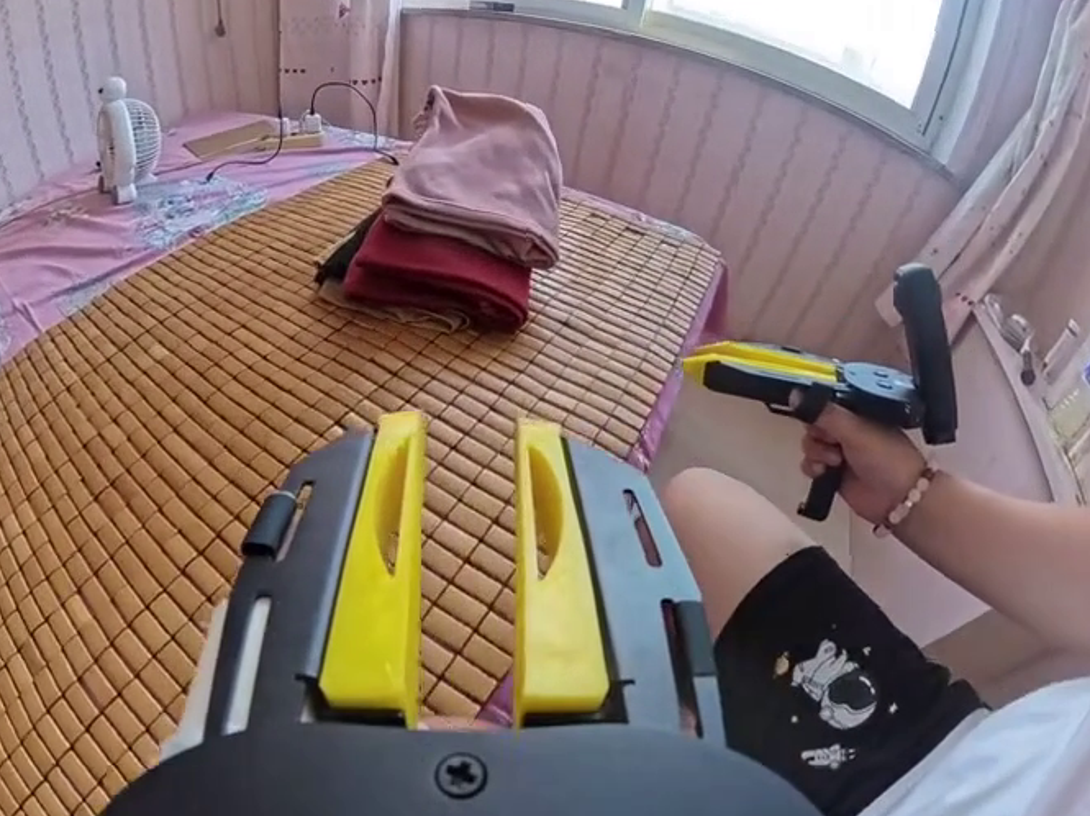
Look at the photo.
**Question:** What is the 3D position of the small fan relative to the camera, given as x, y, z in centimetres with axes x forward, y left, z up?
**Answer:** (100.8, 108.1, 87.5)

